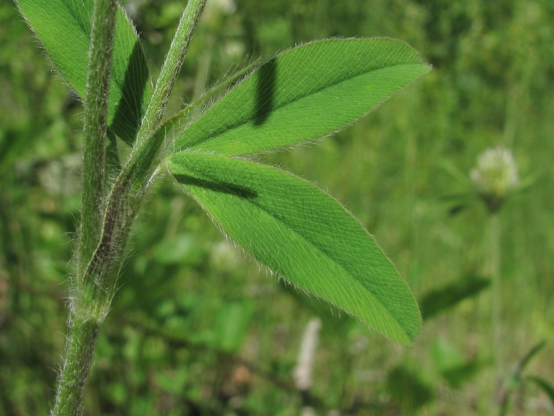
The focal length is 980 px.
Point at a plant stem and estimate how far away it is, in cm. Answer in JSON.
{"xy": [497, 310], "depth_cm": 42.0}
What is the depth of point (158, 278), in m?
0.487
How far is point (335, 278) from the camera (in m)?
0.280
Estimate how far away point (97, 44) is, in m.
0.256
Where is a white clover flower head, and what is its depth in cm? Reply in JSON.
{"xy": [495, 175], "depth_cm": 46.8}
